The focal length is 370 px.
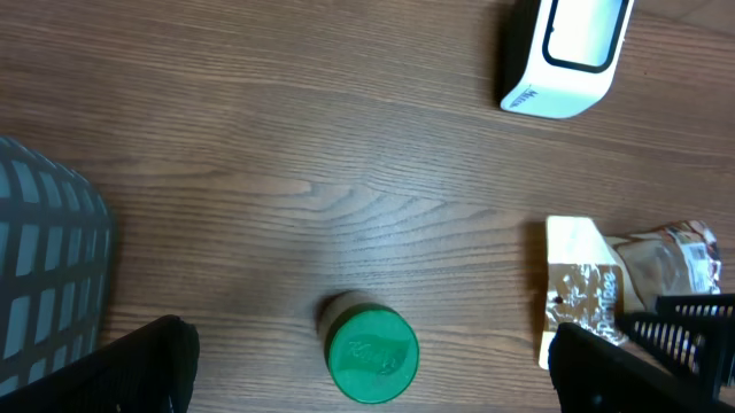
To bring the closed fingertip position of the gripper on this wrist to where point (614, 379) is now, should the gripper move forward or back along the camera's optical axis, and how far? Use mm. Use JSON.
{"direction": "back", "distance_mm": 23}

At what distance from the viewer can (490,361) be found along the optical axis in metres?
0.367

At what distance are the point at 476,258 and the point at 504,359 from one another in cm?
10.5

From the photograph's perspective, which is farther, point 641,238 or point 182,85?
point 641,238

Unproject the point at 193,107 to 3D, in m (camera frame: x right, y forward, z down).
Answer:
(-0.155, 0.328, -0.089)

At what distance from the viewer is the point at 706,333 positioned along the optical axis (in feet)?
0.859

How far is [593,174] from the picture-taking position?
1.337 ft

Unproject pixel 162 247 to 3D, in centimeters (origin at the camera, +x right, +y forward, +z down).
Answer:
(-17.5, 31.4, 3.3)

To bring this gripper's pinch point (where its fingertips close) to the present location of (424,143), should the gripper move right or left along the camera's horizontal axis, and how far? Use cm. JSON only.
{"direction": "right", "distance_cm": 5.6}

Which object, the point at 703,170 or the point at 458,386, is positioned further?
the point at 703,170

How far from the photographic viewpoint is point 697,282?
0.375 metres

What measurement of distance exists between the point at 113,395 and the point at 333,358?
19.7 cm

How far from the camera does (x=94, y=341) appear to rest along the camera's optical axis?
271 millimetres

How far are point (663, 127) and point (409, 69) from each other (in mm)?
314

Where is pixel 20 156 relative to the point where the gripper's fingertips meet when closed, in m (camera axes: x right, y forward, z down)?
(-0.185, 0.101, -0.061)

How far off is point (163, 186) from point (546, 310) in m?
0.376

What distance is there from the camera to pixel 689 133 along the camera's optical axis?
0.440 metres

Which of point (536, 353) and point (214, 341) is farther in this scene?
point (536, 353)

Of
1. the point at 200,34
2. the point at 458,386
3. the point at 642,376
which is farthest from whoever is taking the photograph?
the point at 458,386

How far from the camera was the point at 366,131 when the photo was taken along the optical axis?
1.176 feet

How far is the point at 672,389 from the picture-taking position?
0.062 m

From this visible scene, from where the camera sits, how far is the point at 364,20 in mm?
366

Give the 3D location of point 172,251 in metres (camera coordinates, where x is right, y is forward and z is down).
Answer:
(-0.167, 0.316, 0.038)

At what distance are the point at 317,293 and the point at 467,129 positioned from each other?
22.0 centimetres

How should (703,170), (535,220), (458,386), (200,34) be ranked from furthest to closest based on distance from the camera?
1. (703,170)
2. (535,220)
3. (458,386)
4. (200,34)

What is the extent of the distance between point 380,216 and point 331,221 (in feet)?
0.155

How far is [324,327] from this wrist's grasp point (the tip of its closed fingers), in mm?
218
